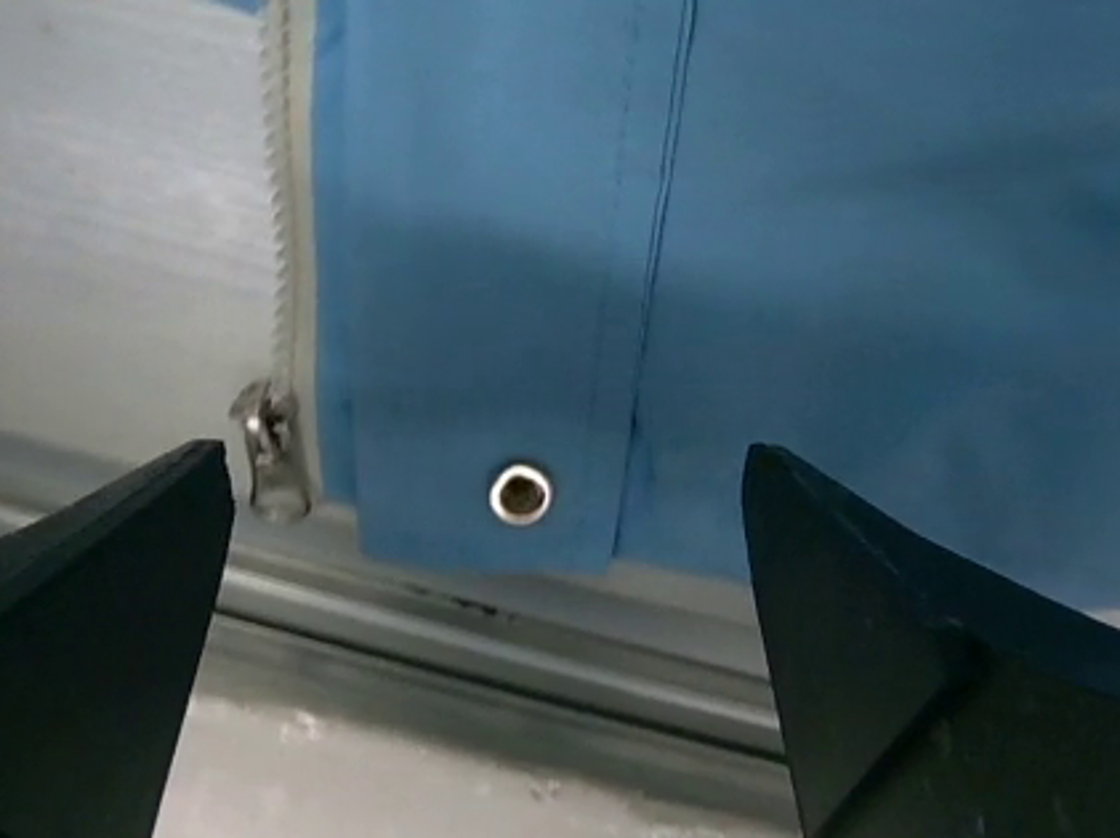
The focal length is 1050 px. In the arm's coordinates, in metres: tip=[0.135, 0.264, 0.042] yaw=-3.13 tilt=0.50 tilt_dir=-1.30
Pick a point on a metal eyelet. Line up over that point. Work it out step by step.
Metal eyelet: pixel (520, 490)
Going straight down, the gripper lands at: (503, 415)
Gap right in the image ≈ 0.002 m
Gap up in the image ≈ -0.014 m
Image right, in the arm's axes = (cos(yaw), sin(yaw)) = (cos(-3.13), sin(-3.13)) = (-1.000, -0.012)
Image up, in the arm's axes = (-sin(yaw), cos(yaw)) = (0.012, -1.000)
Move = gap right * image right + gap up * image up = 0.002 * (-1.000, -0.012) + (-0.014) * (0.012, -1.000) = (-0.002, 0.014) m
New position = tip + move = (0.135, 0.264) + (-0.002, 0.014) = (0.133, 0.278) m
Length of the move = sqrt((-0.002)^2 + 0.014^2) = 0.014 m
Lined up to begin with (within 0.02 m)? 0.014 < 0.02, so yes
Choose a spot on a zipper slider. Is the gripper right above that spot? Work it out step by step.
Zipper slider: pixel (270, 445)
Going straight down, the gripper lands at: (503, 415)
Gap right in the image ≈ -0.043 m
Gap up in the image ≈ -0.013 m
Image right, in the arm's axes = (cos(yaw), sin(yaw)) = (cos(-3.13), sin(-3.13)) = (-1.000, -0.012)
Image up, in the arm's axes = (-sin(yaw), cos(yaw)) = (0.012, -1.000)
Move = gap right * image right + gap up * image up = -0.043 * (-1.000, -0.012) + (-0.013) * (0.012, -1.000) = (0.043, 0.014) m
New position = tip + move = (0.135, 0.264) + (0.043, 0.014) = (0.178, 0.278) m
Length of the move = sqrt(0.043^2 + 0.014^2) = 0.045 m
Lined up (within 0.02 m)? 0.045 >= 0.02, so no
